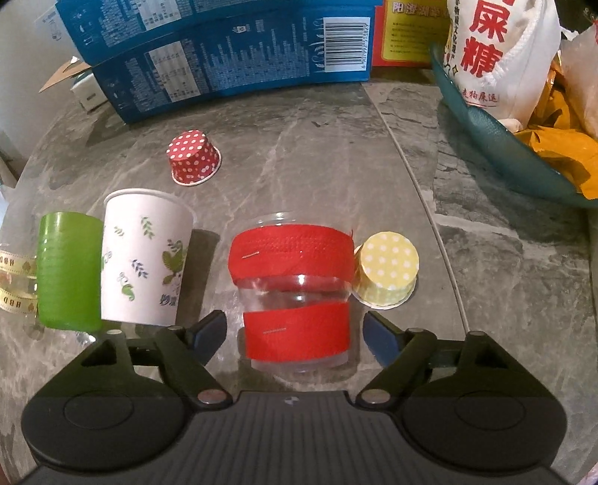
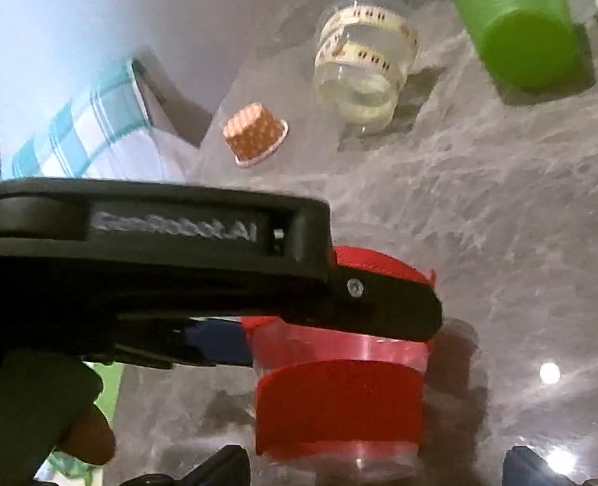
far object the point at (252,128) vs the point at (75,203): The point at (252,128)
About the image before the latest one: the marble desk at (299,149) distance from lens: 23.5 centimetres
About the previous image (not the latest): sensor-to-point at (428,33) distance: 22.4 centimetres
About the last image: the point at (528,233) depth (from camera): 20.8 centimetres
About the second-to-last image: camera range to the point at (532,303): 16.0 centimetres
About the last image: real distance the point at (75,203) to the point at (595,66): 28.0 centimetres
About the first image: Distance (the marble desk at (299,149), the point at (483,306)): 19.8 centimetres
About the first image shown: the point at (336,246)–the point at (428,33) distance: 30.0 centimetres
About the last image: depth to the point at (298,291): 11.9 centimetres
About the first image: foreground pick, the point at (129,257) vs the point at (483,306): The point at (129,257)
